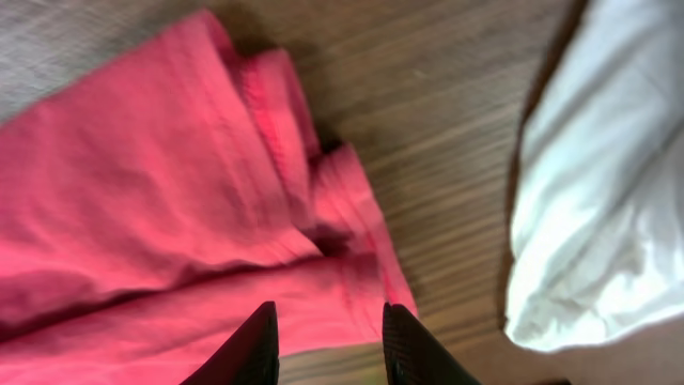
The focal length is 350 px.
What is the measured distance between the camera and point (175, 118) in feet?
0.381

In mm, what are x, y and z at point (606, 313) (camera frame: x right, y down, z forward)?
(139, 64, 178)

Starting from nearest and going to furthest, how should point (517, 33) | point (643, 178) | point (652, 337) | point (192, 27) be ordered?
point (192, 27)
point (517, 33)
point (643, 178)
point (652, 337)

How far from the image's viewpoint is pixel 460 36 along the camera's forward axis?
0.123 meters

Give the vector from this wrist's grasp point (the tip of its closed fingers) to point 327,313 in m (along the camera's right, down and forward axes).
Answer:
(-0.005, 0.016, 0.050)

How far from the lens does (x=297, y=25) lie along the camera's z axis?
11.7 centimetres

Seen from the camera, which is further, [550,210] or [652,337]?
[652,337]

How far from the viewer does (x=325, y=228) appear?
0.449 ft

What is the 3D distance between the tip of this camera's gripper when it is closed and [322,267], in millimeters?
43

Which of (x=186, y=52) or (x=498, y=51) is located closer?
(x=186, y=52)

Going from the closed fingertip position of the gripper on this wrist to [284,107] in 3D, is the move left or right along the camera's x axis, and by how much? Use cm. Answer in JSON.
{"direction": "left", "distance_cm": 1.8}

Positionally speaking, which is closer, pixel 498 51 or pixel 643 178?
pixel 498 51

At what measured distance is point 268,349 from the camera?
79 mm

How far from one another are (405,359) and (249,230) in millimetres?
78

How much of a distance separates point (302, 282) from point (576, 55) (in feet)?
0.434

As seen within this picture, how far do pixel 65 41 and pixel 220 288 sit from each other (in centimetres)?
10.4

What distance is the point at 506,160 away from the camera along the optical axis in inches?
5.93

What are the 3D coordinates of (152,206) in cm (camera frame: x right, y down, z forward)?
(-6.9, 0.6, 12.8)

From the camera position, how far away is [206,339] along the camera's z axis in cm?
15.3

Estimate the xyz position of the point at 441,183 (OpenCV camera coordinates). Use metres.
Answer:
(0.046, -0.004, 0.154)

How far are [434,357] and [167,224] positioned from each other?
108mm

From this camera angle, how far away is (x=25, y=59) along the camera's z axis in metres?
0.116

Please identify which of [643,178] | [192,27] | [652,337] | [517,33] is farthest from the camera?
[652,337]

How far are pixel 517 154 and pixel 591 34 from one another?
0.164ft

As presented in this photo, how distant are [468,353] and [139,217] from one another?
208 millimetres

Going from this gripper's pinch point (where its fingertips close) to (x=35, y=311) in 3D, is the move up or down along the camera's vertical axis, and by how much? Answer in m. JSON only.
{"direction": "down", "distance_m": 0.019}

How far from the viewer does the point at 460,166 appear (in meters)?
0.150
